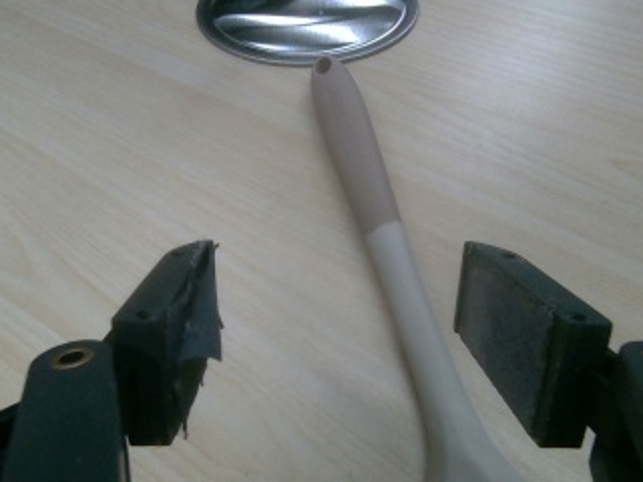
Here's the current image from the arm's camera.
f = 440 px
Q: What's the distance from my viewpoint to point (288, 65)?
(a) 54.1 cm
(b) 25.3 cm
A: (b)
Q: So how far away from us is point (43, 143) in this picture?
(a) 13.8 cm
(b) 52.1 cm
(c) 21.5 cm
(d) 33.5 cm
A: (c)
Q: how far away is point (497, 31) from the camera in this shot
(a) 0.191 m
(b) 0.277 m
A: (b)
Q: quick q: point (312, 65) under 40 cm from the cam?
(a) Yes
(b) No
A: (a)
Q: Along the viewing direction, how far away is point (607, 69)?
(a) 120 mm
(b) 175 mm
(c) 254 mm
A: (c)
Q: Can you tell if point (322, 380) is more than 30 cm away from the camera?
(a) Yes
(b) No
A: (b)
